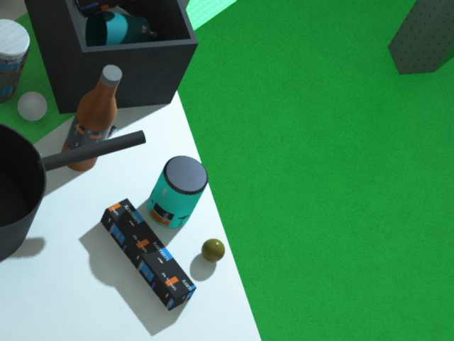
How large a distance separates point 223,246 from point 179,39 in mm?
355

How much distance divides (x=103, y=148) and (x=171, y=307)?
27.1 cm

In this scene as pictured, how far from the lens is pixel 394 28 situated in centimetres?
417.3

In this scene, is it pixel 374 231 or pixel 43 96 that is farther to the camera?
pixel 374 231

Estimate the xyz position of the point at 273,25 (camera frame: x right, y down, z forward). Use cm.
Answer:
(11.8, -36.7, 405.1)

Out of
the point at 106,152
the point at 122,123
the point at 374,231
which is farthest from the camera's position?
the point at 374,231

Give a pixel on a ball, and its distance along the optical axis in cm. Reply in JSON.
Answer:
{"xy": [32, 106], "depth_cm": 259.1}

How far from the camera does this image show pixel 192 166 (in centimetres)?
253.8

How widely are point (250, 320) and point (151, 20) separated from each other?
0.56 meters

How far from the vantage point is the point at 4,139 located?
2.49 metres

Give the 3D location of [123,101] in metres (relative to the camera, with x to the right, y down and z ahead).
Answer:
(-0.174, -0.115, 2.682)

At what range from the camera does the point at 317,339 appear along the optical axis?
3571 mm

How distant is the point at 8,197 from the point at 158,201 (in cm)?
23.8

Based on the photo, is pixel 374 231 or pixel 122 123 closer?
pixel 122 123

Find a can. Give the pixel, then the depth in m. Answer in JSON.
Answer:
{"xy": [177, 191], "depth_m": 2.508}

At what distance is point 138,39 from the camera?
2676 mm

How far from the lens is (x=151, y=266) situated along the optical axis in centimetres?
249.8

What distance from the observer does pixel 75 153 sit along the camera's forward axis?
8.087 feet

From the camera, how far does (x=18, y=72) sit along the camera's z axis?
2.57 m
